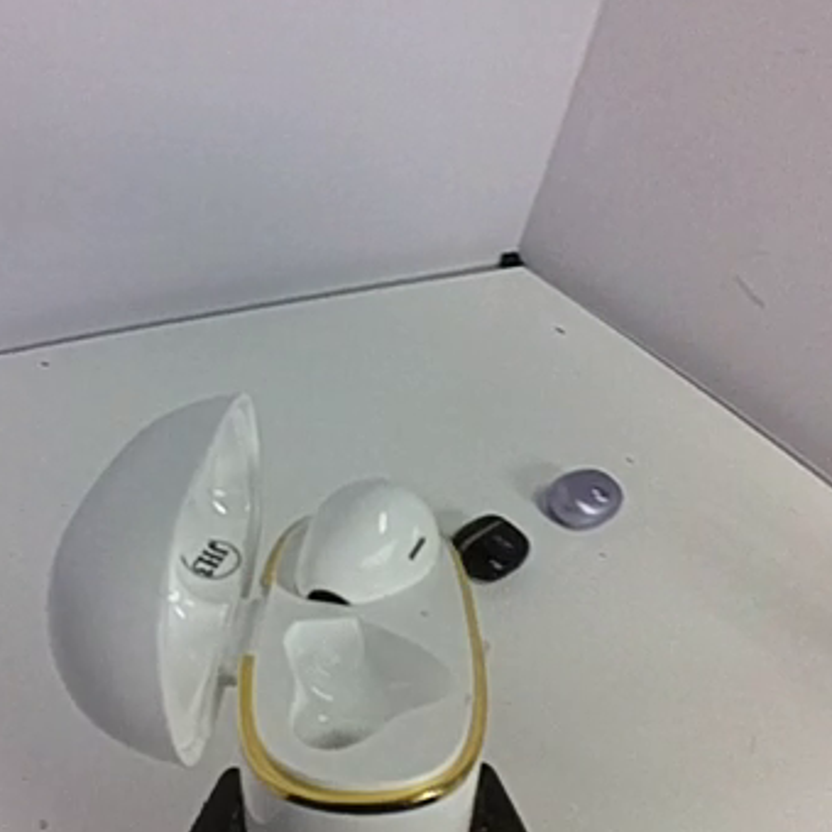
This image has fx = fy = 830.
Determine whether the seated white earbud is narrower than 1.1 in.
yes
Give me the depth of the lid.
The lid sits 3.2 in from the camera.
